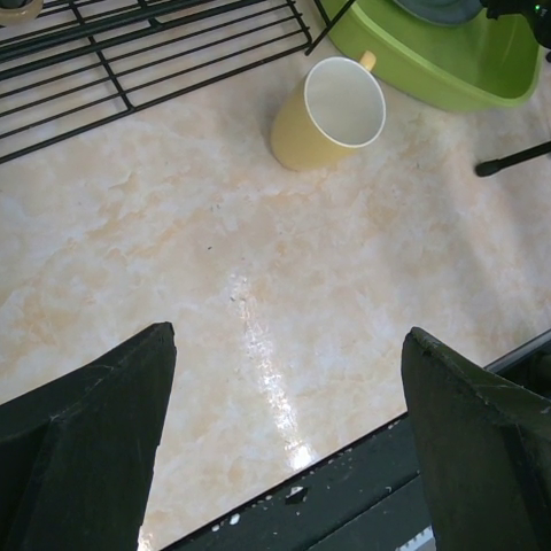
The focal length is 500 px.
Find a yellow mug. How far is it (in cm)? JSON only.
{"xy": [341, 79], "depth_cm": 44.1}
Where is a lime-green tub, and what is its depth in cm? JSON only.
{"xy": [432, 68], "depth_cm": 50.1}
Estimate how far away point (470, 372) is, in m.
0.10
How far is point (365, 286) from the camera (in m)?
0.53
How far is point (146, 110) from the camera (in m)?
0.45
